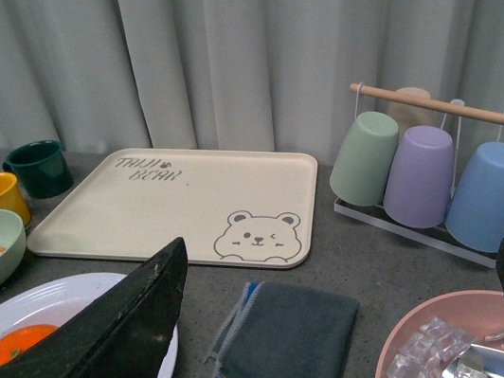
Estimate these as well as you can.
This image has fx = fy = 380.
Q1. How far should the hand move laterally to line up with the grey cloth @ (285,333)?
A: left by 26 mm B: right by 26 mm
A1. A

Q2. What's the move from fingertips to the plate @ (53,302), per gripper axis?
A: left by 285 mm / up by 270 mm / forward by 203 mm B: right by 285 mm / down by 270 mm / forward by 203 mm C: left by 285 mm / down by 270 mm / forward by 203 mm D: right by 285 mm / up by 270 mm / forward by 203 mm
A2. C

Q3. By how much should the gripper move forward to bring its tips level with the grey cloth?
A: 377 mm B: 162 mm C: 107 mm D: 247 mm
A3. B

